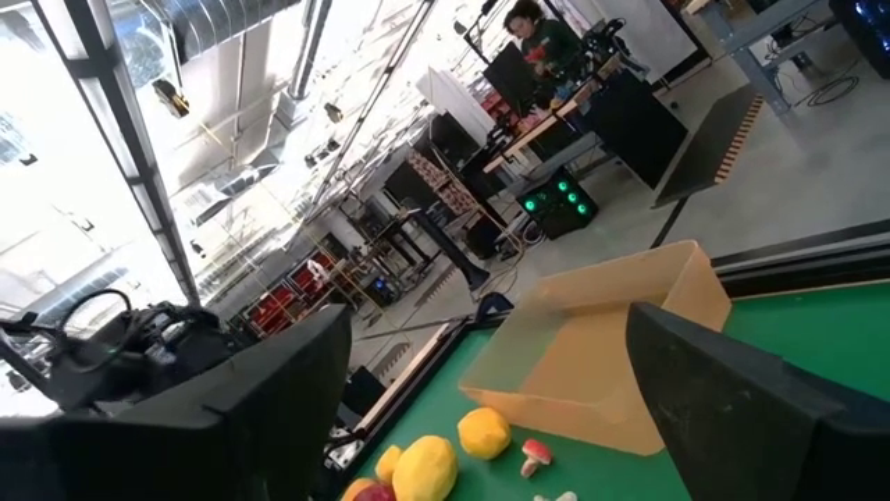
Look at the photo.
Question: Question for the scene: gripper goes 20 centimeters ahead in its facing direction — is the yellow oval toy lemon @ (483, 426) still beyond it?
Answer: Yes.

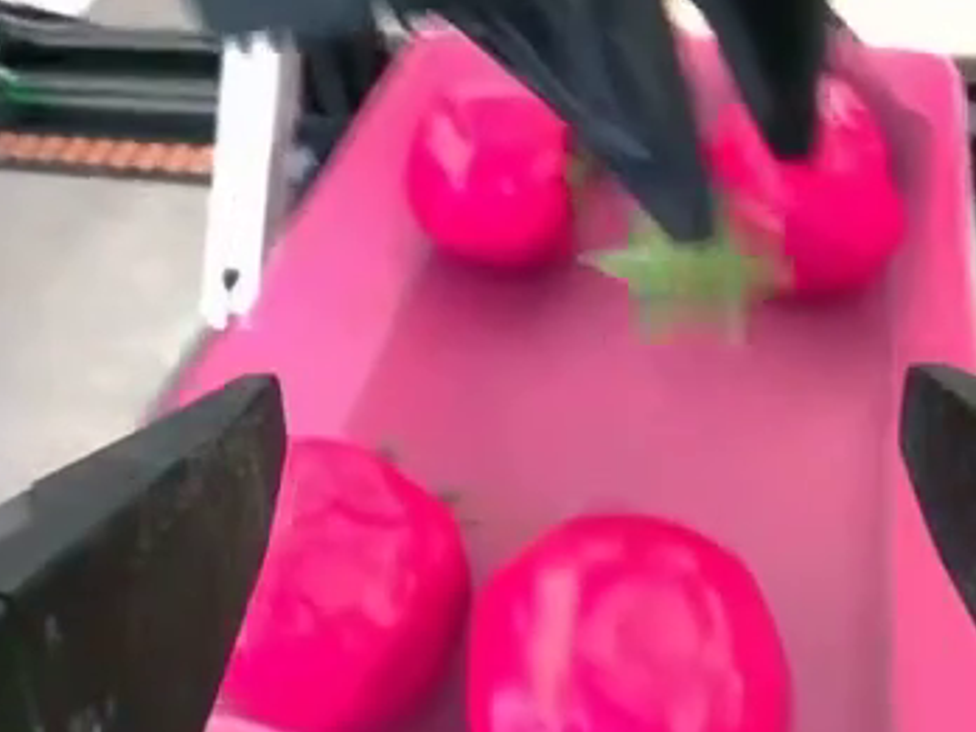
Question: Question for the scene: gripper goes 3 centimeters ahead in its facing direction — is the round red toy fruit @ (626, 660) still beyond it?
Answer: Yes.

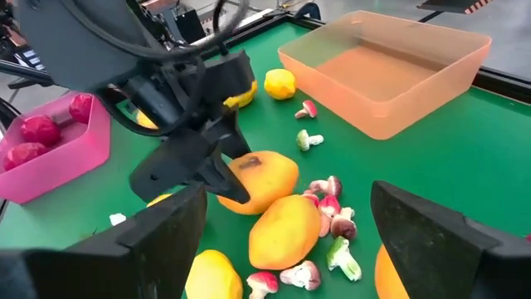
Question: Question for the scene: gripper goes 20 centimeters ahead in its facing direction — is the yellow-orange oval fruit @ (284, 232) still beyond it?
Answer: No.

